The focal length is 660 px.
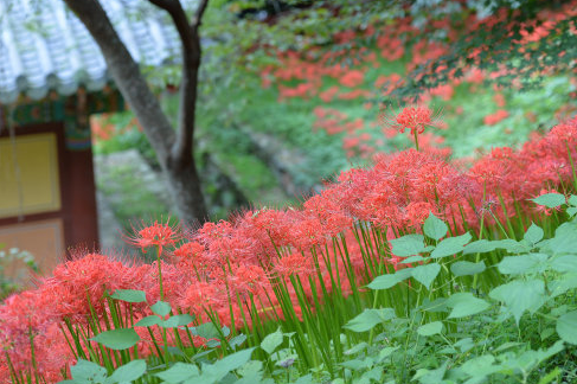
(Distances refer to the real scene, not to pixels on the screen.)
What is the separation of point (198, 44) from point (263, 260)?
3038mm

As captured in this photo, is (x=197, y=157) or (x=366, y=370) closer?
(x=366, y=370)

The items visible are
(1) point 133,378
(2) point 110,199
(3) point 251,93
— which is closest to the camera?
(1) point 133,378

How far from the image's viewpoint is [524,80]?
432 cm

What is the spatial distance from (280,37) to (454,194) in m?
4.59

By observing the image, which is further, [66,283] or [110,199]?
[110,199]

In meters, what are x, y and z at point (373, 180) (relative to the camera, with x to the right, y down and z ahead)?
(0.32, -0.04, 2.47)

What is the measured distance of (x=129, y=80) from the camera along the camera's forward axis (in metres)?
5.09

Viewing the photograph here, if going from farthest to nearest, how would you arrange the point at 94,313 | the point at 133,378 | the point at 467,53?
1. the point at 467,53
2. the point at 94,313
3. the point at 133,378

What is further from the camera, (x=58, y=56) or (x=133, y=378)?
(x=58, y=56)

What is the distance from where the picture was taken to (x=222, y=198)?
38.9 feet

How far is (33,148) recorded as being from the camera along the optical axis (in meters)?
7.08

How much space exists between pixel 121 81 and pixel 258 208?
9.46 feet

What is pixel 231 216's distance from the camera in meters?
2.58

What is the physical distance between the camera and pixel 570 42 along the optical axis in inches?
148

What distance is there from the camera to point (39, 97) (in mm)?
6182

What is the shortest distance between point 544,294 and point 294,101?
12.7 meters

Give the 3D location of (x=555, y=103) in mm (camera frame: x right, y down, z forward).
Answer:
(2388, -792, 6009)

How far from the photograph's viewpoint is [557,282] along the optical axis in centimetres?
200

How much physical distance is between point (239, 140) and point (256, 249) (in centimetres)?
1098

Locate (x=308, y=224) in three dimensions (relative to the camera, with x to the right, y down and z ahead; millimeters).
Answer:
(68, 110, 2249)

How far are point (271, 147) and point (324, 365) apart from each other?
10.6 meters

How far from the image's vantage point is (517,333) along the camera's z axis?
7.15 ft
